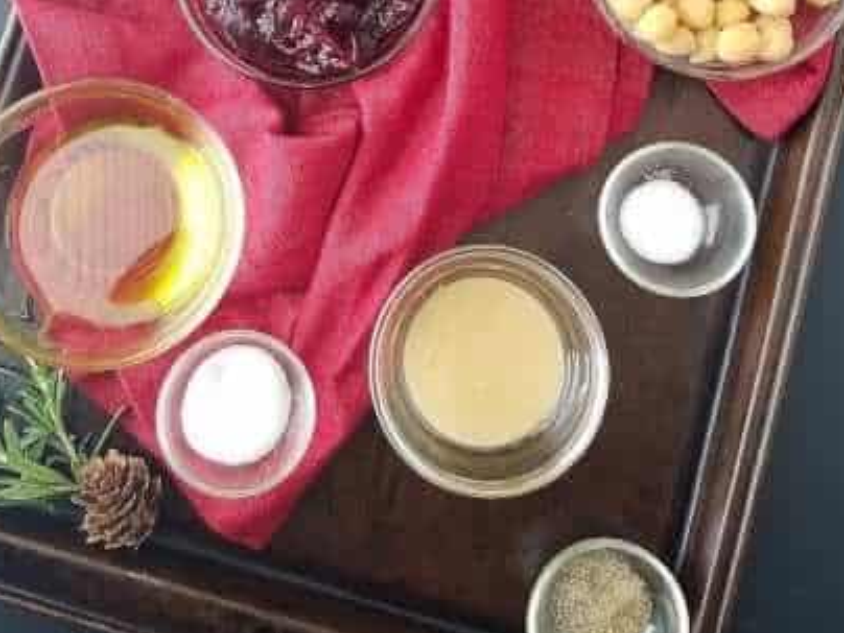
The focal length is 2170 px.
- Let me know the depth of the glass bowl of tahini at (x=489, y=372).
- It's 71.7 cm away.
- How far away does the point at (x=389, y=136) sit from the point where this was shot?
- Looks like 71.9 cm.
- How far away from the viewer does the small glass bowl of honey at (x=95, y=224) sit?
- Looks like 70.6 cm.
- Any idea how far the small glass bowl of honey at (x=95, y=224) is from the red cloth napkin at (x=439, y=92)?
- About 12.1 cm apart.
- how far between the point at (x=834, y=308) and the glass bowl of tahini at (x=489, y=372)
- Somewhere around 13.9 cm.
- Is it more than 39 cm from the camera to the point at (x=299, y=525)? Yes or no?
- yes
- Tell me the distance between the camera and the red cloth napkin at (x=439, y=92).
- That's 72.2 cm.
- Please estimate how far the point at (x=389, y=136) lies from the point at (x=65, y=166).
- Roughly 10.7 cm in a straight line.
